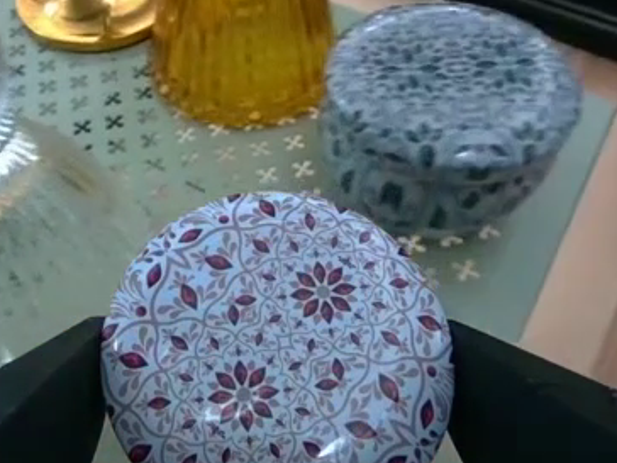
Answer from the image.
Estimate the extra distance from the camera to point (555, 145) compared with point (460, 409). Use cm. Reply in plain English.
Point (555, 145) is more remote from the camera than point (460, 409) by 3.3 centimeters.
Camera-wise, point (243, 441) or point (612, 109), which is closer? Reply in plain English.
Looking at point (243, 441) and point (612, 109), the camera sits closer to point (243, 441).
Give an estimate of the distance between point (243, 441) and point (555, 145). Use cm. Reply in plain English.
The estimated distance from point (555, 145) to point (243, 441) is 9.7 centimeters.
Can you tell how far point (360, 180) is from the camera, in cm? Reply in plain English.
Relative to the camera, point (360, 180) sits at a depth of 14.1 centimeters.
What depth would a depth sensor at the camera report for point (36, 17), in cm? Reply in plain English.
From where the picture was taken, point (36, 17) is about 19.7 centimeters away.
